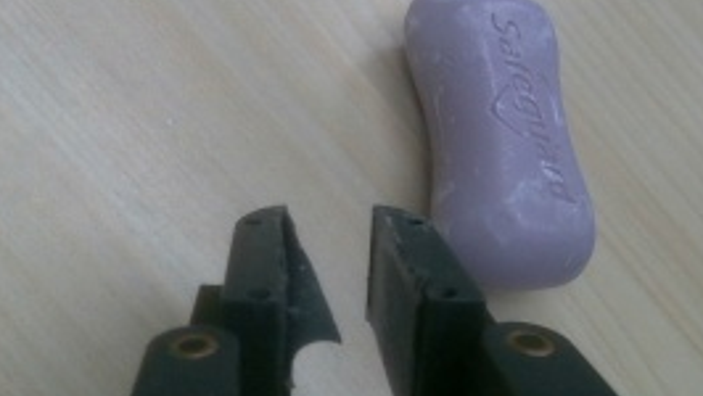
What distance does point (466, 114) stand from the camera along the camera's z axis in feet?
0.537

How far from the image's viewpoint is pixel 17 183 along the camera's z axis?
12.8cm

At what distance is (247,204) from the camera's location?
0.154m

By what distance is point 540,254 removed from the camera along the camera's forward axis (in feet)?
0.514

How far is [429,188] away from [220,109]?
0.228 ft

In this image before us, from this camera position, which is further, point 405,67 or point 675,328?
point 675,328

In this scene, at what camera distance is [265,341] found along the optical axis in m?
0.074

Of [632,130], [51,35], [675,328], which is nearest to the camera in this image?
[51,35]

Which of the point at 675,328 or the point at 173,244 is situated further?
the point at 675,328

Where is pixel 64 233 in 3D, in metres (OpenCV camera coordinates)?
(-0.069, 0.009, 0.131)

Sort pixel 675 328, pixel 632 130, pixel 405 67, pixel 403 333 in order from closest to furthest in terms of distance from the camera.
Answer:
pixel 403 333, pixel 405 67, pixel 675 328, pixel 632 130

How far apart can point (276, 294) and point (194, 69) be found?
101mm

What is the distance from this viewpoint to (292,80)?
0.172m

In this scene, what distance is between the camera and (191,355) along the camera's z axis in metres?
0.066

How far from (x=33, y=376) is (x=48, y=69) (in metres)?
0.076

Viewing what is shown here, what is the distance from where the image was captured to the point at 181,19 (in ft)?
0.527

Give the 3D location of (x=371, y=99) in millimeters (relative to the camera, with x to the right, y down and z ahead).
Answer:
(6, -31, 184)

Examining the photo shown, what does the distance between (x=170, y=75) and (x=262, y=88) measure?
2.7cm

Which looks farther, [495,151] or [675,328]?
[675,328]

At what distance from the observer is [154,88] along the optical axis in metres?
0.151

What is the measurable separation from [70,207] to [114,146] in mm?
20

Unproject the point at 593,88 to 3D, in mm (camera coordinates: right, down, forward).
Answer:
(91, -42, 235)

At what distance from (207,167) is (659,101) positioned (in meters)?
0.193
